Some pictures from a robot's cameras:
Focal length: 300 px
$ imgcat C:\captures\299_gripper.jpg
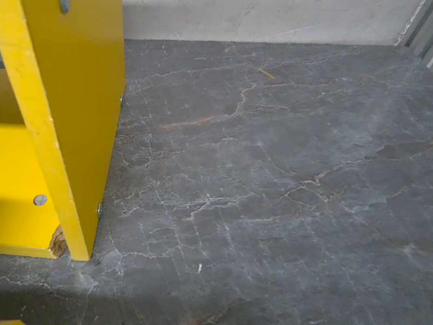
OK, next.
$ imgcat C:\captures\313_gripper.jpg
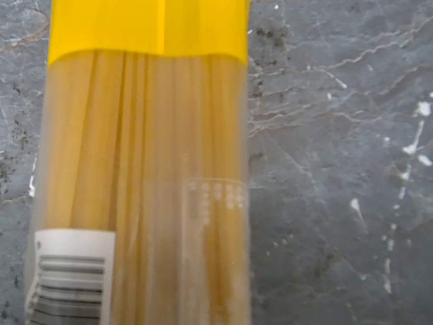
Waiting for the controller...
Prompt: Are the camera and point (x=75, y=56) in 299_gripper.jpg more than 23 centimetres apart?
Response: no

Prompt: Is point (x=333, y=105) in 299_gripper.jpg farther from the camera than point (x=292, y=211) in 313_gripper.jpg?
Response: yes

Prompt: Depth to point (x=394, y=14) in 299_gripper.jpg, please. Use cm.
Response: 46.4 centimetres

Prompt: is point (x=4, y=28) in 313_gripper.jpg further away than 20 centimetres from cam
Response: no

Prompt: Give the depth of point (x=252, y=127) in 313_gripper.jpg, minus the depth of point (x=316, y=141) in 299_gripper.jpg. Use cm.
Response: -17.6 centimetres

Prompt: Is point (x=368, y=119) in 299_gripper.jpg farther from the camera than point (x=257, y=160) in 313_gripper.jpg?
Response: yes

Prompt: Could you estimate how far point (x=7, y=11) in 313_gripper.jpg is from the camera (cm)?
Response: 11.8 centimetres

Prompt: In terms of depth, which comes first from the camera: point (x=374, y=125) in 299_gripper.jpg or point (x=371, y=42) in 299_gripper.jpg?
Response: point (x=374, y=125) in 299_gripper.jpg

